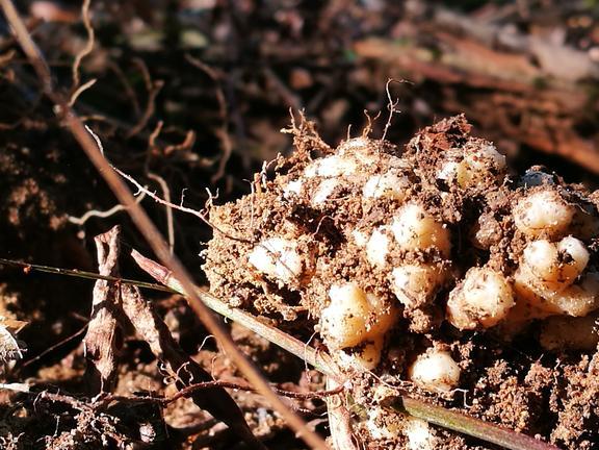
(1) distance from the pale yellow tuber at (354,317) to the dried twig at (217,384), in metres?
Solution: 0.044
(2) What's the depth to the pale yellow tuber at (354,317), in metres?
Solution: 0.284
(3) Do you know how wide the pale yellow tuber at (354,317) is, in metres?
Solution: 0.017
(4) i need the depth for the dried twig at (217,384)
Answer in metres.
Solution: 0.306
